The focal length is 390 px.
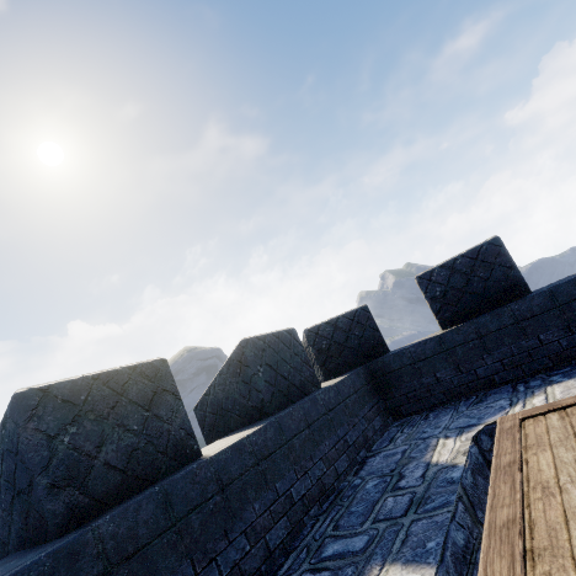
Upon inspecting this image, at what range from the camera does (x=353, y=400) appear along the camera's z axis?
224 inches

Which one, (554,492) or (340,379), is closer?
(554,492)

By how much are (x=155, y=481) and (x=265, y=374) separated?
6.49ft

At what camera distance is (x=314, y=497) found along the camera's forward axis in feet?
13.2

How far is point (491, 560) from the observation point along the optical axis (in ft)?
6.86

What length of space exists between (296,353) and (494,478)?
9.89 ft

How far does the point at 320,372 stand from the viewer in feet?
22.6

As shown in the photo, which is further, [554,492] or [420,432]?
[420,432]

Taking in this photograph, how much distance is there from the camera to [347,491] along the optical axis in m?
4.17

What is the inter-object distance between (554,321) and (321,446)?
3.58m

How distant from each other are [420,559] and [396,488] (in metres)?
1.30

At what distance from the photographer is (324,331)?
7.05m

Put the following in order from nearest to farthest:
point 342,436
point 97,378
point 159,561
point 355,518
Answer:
1. point 159,561
2. point 97,378
3. point 355,518
4. point 342,436

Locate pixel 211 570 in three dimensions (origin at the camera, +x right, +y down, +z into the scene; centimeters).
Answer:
(-56, 204, 275)

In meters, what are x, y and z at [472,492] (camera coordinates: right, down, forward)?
(1.58, 1.78, 3.38)

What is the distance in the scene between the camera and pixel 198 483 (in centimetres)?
300

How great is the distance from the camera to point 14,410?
2543 mm

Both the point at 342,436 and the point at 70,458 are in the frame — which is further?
the point at 342,436

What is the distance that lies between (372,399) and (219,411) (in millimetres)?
2545

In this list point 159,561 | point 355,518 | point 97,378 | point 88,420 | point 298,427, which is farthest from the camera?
point 298,427

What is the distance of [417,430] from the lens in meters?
5.37

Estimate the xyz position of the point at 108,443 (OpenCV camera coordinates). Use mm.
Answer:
(-1344, 1179, 2874)

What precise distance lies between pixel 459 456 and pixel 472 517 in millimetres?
764
